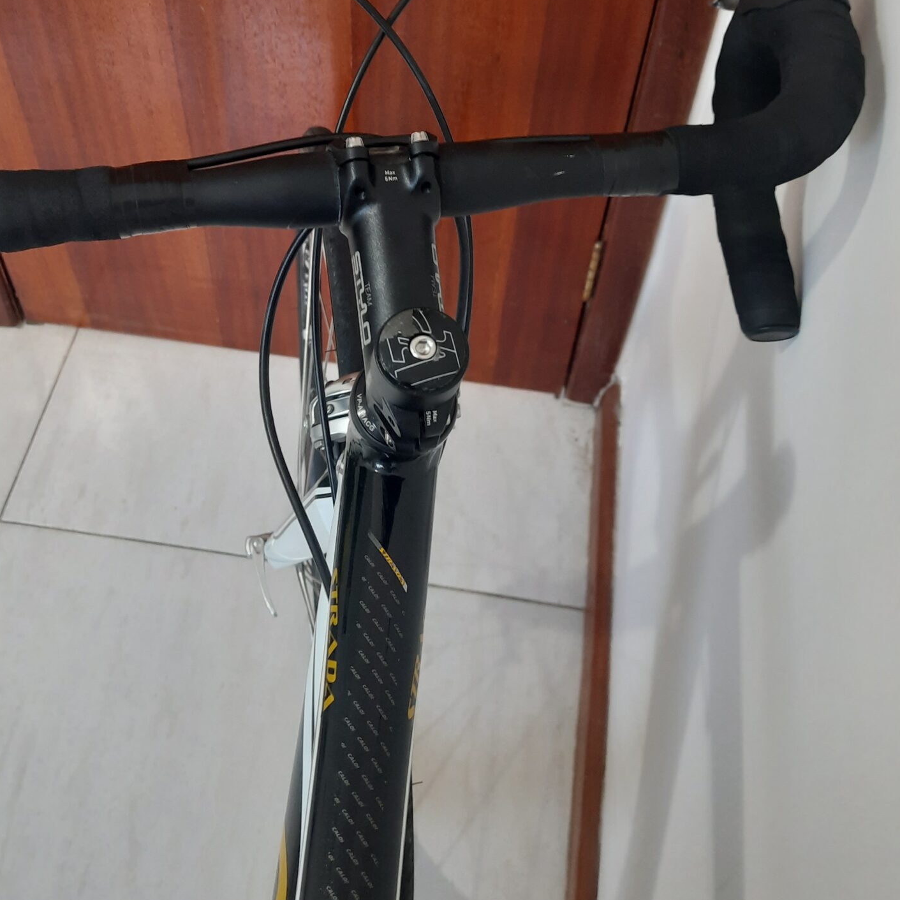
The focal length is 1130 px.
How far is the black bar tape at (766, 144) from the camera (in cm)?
57.8
